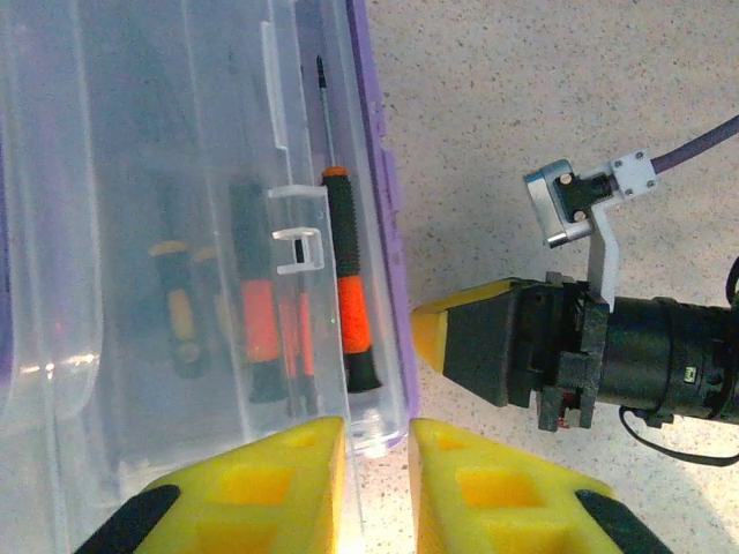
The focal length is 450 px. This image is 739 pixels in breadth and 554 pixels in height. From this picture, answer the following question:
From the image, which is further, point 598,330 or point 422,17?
point 422,17

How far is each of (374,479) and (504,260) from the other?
182 mm

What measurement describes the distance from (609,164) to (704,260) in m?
0.276

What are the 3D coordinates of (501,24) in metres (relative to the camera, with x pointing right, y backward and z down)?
(0.106, -0.356, -0.201)

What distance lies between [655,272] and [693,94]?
0.583 ft

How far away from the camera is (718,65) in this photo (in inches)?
16.74

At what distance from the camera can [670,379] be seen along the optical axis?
0.208m

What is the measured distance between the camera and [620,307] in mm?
220

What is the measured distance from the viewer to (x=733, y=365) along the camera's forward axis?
0.659 ft

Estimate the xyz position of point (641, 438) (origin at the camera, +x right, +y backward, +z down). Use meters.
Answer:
(0.219, -0.358, 0.130)

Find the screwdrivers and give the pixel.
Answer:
[348, 290]

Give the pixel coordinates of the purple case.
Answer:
(387,231)

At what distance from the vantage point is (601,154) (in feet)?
1.232

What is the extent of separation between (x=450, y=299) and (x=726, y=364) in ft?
0.443

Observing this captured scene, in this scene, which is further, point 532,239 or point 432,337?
point 532,239

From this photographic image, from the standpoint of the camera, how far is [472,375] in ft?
0.753

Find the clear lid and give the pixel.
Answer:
(140, 231)

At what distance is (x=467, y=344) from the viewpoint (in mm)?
230

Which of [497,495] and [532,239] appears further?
[532,239]

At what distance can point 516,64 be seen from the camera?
1.172ft
